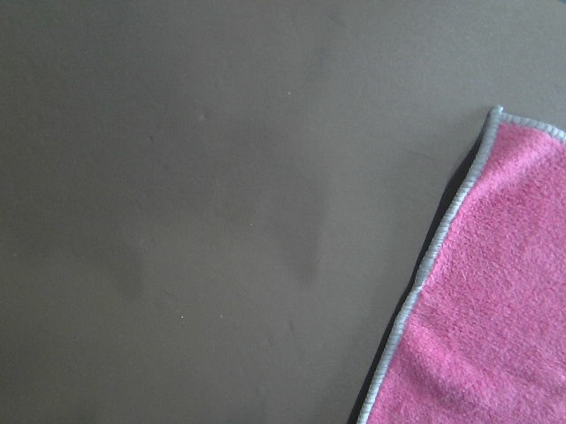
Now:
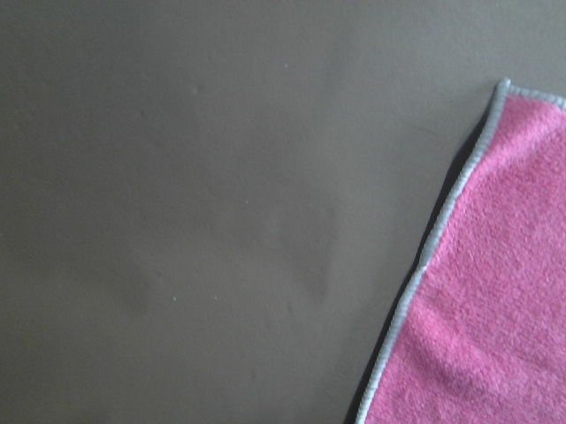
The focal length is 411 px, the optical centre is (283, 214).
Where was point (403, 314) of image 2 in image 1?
[399, 332]
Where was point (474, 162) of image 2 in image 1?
[468, 187]
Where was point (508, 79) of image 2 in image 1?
[500, 107]
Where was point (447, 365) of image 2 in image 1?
[441, 380]
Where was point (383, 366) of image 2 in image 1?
[380, 381]
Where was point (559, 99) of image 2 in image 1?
[549, 126]
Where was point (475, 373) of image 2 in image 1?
[467, 387]
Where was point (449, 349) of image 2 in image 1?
[443, 365]
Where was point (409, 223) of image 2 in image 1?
[405, 244]
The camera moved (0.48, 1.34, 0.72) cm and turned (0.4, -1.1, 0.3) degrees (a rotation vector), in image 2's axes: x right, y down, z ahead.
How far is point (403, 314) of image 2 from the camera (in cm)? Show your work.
Match in image 1: (399, 332)
Lens distortion: small
With the camera's turn undone = (399, 332) rotated by (-0.4, 1.1, -0.3) degrees = (408, 335)
Disparity in y = 335 - 314 = 21 px
Pixels from centre = 335 - 214 = 121 px
Depth = (focal length * move down - pixels from centre * move ahead) / disparity = (411 * 1.34 - 121 * 0.72) / 21 = (550.74 - 87.12) / 21 = 463.62 / 21 = 22.1 cm
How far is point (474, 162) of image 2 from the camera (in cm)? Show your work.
Match in image 1: (468, 187)
Lens distortion: small
With the camera's turn undone = (468, 187) rotated by (-0.4, 1.1, -0.3) degrees = (477, 189)
Disparity in y = 189 - 162 = 27 px
Pixels from centre = 189 - 214 = -25 px
Depth = (focal length * move down - pixels from centre * move ahead) / disparity = (411 * 1.34 - (-25) * 0.72) / 27 = (550.74 - (-18)) / 27 = 568.74 / 27 = 21.1 cm
